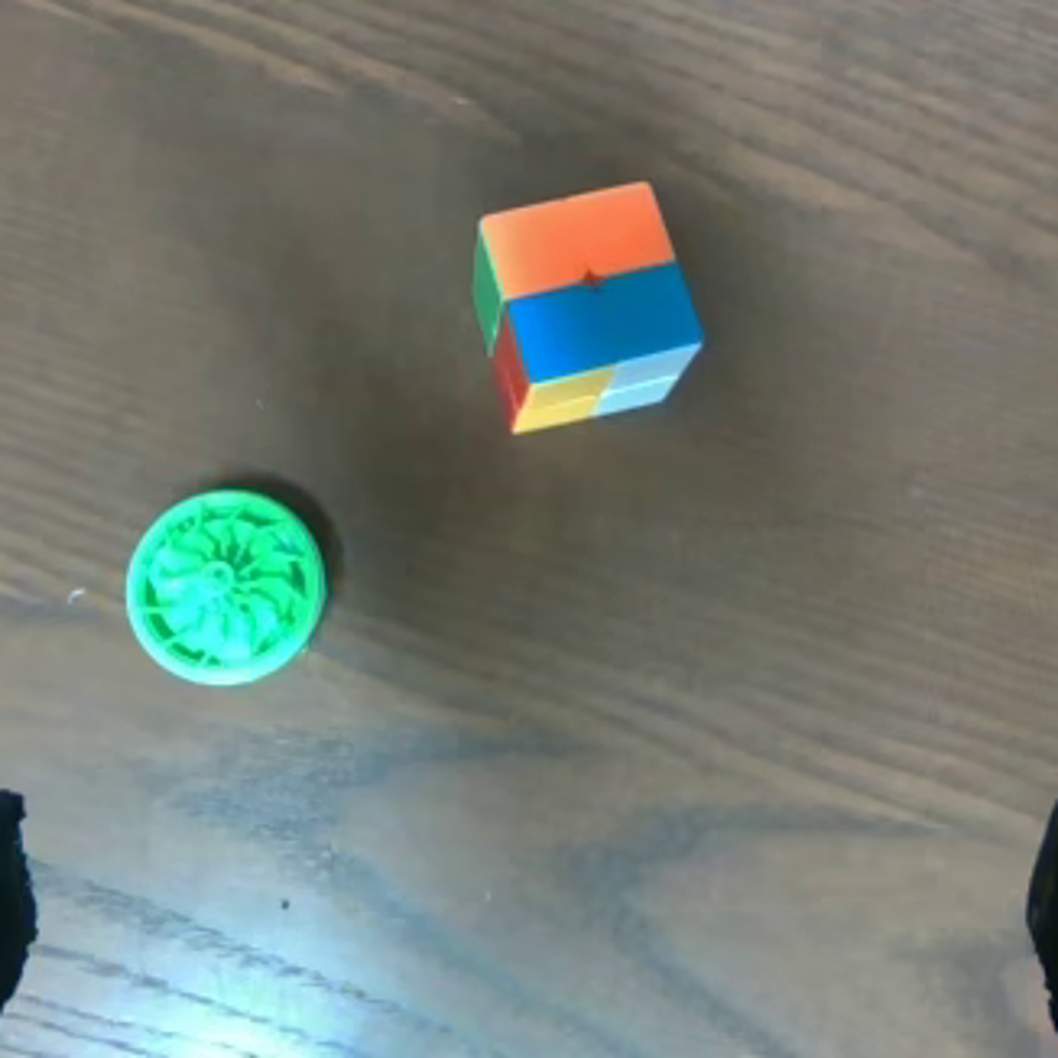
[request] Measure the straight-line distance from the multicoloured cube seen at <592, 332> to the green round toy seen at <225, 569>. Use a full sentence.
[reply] From the multicoloured cube seen at <592, 332> to the green round toy seen at <225, 569> it is 115 millimetres.
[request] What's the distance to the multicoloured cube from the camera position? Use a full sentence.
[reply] The multicoloured cube is at a depth of 277 millimetres.
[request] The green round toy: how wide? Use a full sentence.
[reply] The green round toy is roughly 51 millimetres across.
